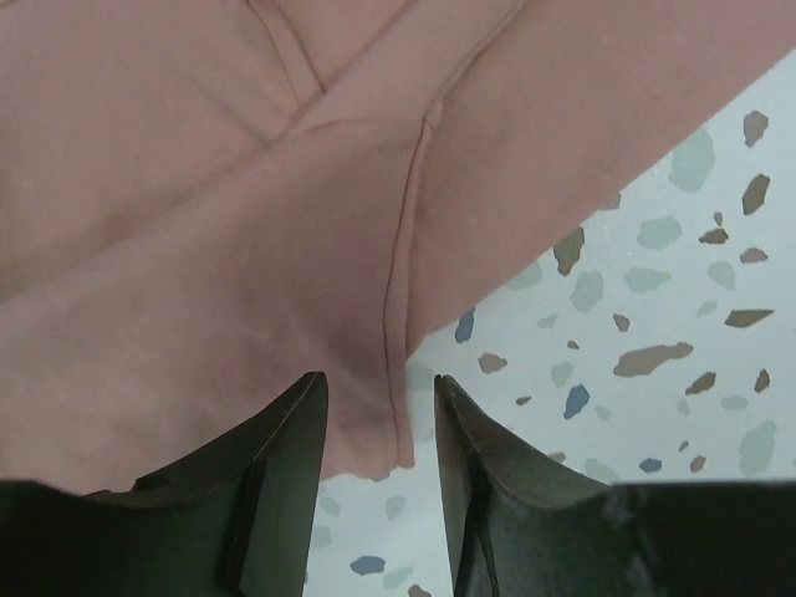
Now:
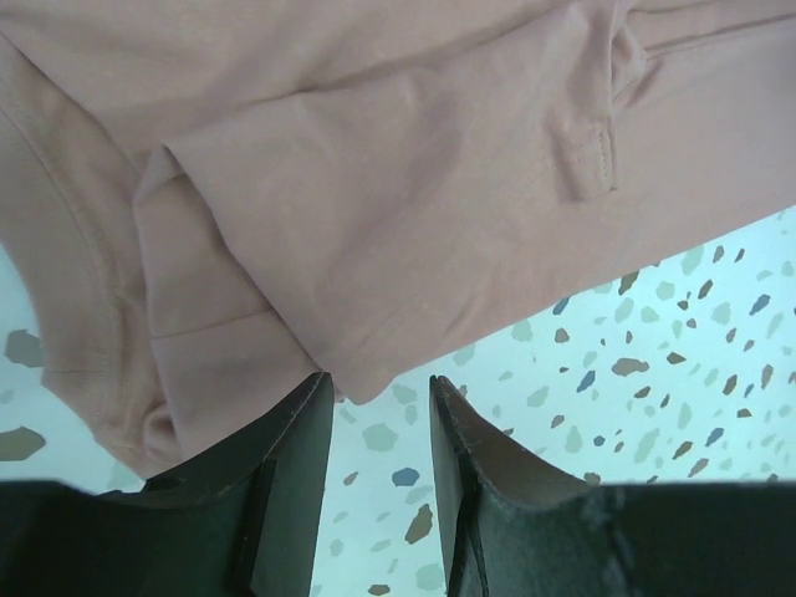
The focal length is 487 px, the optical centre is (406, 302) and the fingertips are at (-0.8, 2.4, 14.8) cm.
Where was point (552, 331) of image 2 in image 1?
[473, 362]
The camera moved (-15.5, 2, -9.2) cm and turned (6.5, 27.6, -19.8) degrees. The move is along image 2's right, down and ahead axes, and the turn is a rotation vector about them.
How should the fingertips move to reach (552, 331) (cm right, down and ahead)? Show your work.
In image 1: (473, 362)
Lens distortion: small
Without the rotation = (473, 362) rotated by (-6.5, -27.6, 19.8) degrees = (197, 403)
Shift in x = 197 − 552 = -355 px
Pixels from centre = 197 − 406 = -209 px
Depth = (focal length × move right − pixels from centre × move ahead) ÷ shift = (487 × (-15.5) − (-209) × (-9.2)) ÷ (-355) = (-7548.5 − 1922.8) ÷ (-355) = -9471.3 ÷ (-355) = 26.7 cm
Right of the camera = (x − centre x) × depth ÷ focal length = (552 − 406) × 26.7 ÷ 487 = 8.0 cm
Down from the camera = (y − centre y) × depth ÷ focal length = (331 − 302) × 26.7 ÷ 487 = 1.6 cm
From the fingertips = (right, down, depth) − fingertips = (8.0, 1.6, 26.7) − (-0.8, 2.4, 14.8) = (8.8, -0.8, 11.9) cm
If I closed now, would that point be between the fingertips? no
